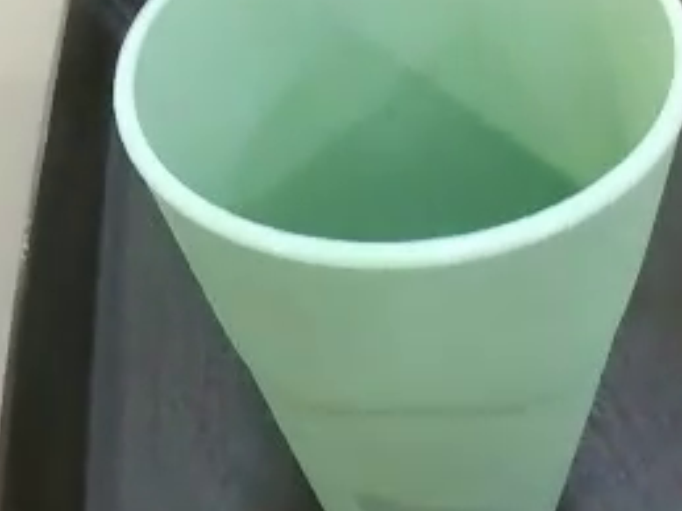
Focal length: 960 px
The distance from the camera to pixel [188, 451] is 28 centimeters.
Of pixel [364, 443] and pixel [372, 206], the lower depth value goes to pixel [364, 443].
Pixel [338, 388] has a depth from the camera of 15 centimeters.
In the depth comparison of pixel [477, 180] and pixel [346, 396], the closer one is pixel [346, 396].
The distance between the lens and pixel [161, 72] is 15 centimeters.
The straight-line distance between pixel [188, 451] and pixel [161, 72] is 16 centimeters.
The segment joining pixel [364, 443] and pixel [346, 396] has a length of 2 centimeters.
